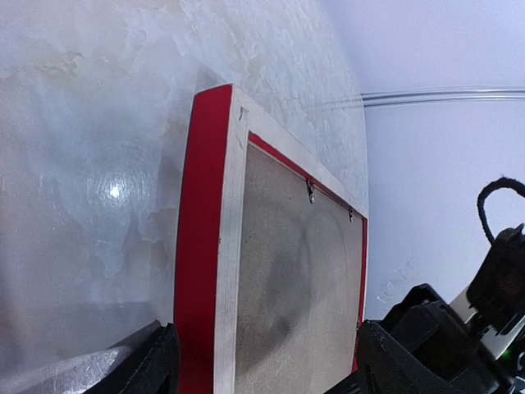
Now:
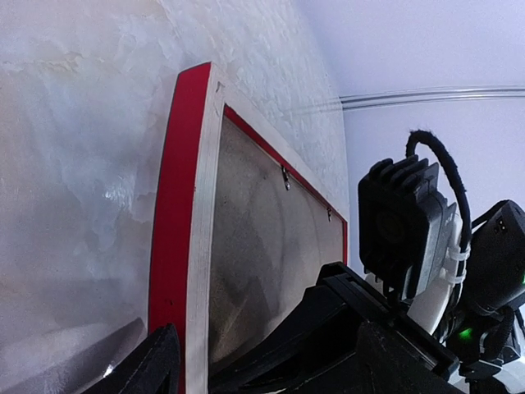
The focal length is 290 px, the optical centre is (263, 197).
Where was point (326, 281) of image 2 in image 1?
moved
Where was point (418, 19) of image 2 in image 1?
[444, 16]
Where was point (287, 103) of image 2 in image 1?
[310, 102]
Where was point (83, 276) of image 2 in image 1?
[86, 305]
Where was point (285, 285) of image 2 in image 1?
[305, 297]
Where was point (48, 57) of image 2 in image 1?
[42, 58]
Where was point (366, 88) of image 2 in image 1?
[388, 85]
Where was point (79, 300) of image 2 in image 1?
[83, 331]
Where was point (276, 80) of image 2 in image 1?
[300, 77]
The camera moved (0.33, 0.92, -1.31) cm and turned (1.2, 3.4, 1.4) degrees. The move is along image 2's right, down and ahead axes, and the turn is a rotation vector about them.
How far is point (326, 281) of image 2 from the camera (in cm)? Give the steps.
Match in image 1: it moved, so can't triangulate
Depth by eye ~ 14.8 cm
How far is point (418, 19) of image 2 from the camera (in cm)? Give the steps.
Match in image 1: (444, 16)
Lens distortion: too large to triangulate
Depth by eye ~ 40.0 cm
